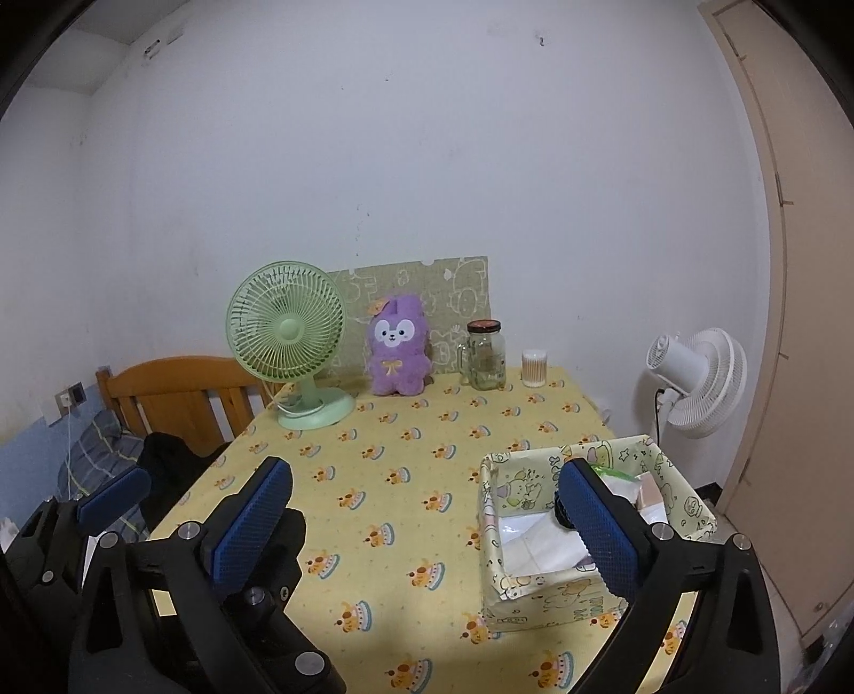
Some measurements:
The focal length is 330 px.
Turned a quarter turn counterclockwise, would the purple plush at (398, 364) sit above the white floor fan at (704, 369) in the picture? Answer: no
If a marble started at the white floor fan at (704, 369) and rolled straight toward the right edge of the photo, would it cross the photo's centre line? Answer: no
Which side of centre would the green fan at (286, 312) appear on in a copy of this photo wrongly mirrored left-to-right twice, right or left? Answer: left
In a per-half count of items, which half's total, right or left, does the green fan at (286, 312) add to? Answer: left
